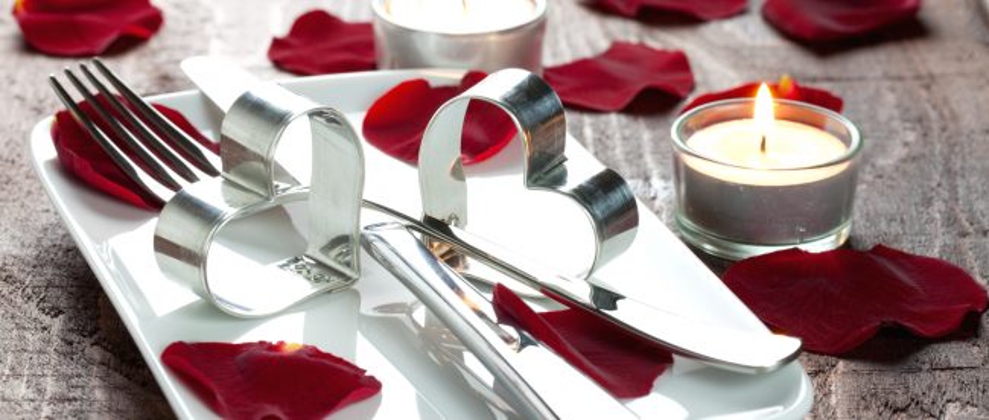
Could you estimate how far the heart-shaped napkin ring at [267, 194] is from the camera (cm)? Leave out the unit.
46.9
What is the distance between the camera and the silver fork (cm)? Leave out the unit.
54.8
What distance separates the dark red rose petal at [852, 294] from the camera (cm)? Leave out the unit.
50.3
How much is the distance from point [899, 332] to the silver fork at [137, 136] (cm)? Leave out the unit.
21.4
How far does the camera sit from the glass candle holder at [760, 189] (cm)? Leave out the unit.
52.4
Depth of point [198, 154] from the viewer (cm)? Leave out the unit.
54.4
